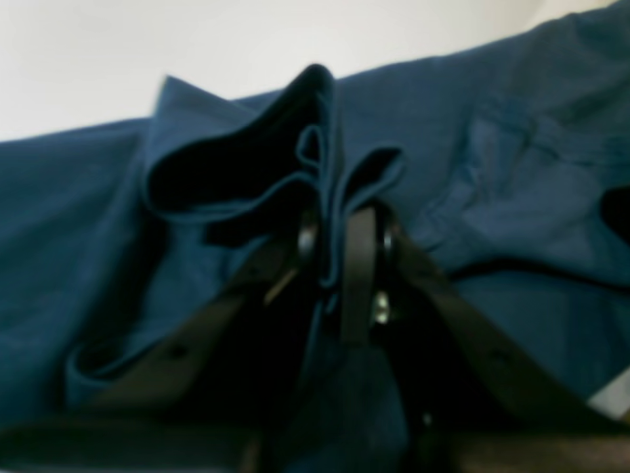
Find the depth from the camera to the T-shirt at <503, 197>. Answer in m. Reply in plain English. Close to 0.173 m.
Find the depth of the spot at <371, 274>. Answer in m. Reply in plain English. Close to 0.096 m.
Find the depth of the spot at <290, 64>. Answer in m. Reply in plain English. Close to 0.170 m.
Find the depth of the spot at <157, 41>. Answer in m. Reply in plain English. Close to 0.156 m.
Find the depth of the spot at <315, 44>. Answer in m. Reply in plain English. Close to 0.177 m.
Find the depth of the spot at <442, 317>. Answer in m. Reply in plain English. Close to 0.068 m.
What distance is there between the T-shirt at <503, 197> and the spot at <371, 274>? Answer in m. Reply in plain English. roughly 0.115 m
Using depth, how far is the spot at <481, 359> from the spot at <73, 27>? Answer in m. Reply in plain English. It's about 0.186 m.
